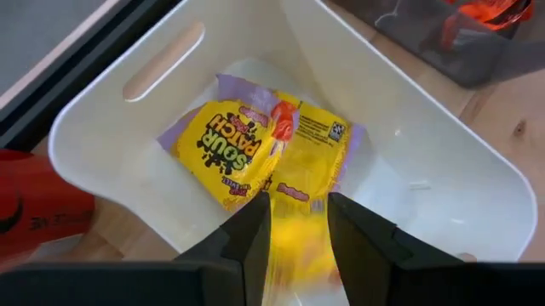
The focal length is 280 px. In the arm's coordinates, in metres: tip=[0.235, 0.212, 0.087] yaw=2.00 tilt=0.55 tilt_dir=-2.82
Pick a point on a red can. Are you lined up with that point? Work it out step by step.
Red can: at (25, 204)
Where the gripper would land: (282, 207)
Offset right in the picture ≈ -0.120 m
Offset up in the picture ≈ 0.000 m
Picture right, in the arm's axes = (cos(yaw), sin(yaw)) = (cos(2.00), sin(2.00)) = (-0.416, 0.909)
Picture up, in the arm's axes = (-sin(yaw), cos(yaw)) = (-0.909, -0.416)
Move = offset right × picture right + offset up × picture up = -0.120 × (-0.416, 0.909) + 0.000 × (-0.909, -0.416) = (0.050, -0.109) m
Goal = tip + move = (0.235, 0.212) + (0.050, -0.109) = (0.285, 0.103) m
Distance to move = √(0.050² + (-0.109)²) = 0.120 m
Lined up (within 0.02 m)? 0.120 ≥ 0.02, so no
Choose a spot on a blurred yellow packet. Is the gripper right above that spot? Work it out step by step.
Blurred yellow packet: at (298, 255)
Where the gripper would land: (282, 207)
Offset right in the picture ≈ 0.010 m
Offset up in the picture ≈ -0.030 m
Picture right, in the arm's axes = (cos(yaw), sin(yaw)) = (cos(2.00), sin(2.00)) = (-0.416, 0.909)
Picture up, in the arm's axes = (-sin(yaw), cos(yaw)) = (-0.909, -0.416)
Move = offset right × picture right + offset up × picture up = 0.010 × (-0.416, 0.909) + (-0.030) × (-0.909, -0.416) = (0.023, 0.022) m
Goal = tip + move = (0.235, 0.212) + (0.023, 0.022) = (0.258, 0.234) m
Distance to move = √(0.023² + 0.022²) = 0.032 m
Lined up (within 0.02 m)? 0.032 ≥ 0.02, so no
